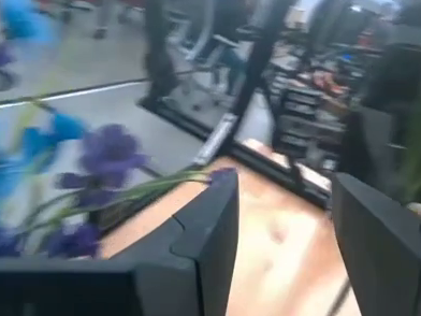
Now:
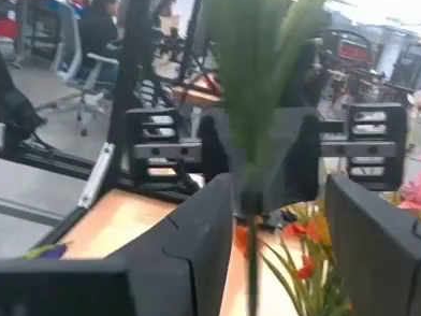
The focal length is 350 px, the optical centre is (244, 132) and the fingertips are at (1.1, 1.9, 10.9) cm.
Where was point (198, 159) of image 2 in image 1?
[337, 142]
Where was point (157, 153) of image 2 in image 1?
[296, 127]
